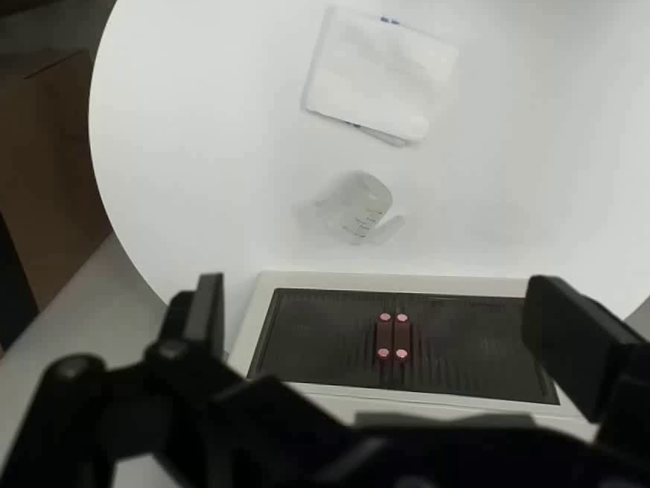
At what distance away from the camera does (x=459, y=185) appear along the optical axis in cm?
82.6

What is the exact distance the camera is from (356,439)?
0.09 m

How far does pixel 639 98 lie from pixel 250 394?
0.78 meters

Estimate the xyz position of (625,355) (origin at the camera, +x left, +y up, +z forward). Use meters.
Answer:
(-0.066, -0.025, 0.129)

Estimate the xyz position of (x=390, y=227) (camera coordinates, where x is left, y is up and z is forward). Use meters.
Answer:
(-0.102, 0.026, 0.883)

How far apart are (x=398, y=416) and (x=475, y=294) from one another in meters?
0.28

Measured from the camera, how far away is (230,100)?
0.79 meters

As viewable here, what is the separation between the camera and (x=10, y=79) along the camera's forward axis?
1.18 m

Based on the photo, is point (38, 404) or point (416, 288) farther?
point (416, 288)

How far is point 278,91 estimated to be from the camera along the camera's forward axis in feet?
2.54

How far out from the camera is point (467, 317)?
841 mm

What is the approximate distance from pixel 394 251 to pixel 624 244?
12.79 inches

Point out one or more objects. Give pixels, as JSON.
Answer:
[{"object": "clear cup", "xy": [357, 205]}]

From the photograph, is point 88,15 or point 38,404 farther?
point 88,15

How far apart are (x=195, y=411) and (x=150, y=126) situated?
2.650 ft

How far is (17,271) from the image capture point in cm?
127.1

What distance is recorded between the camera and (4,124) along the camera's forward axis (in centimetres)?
114.2

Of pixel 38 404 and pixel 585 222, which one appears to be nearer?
pixel 38 404
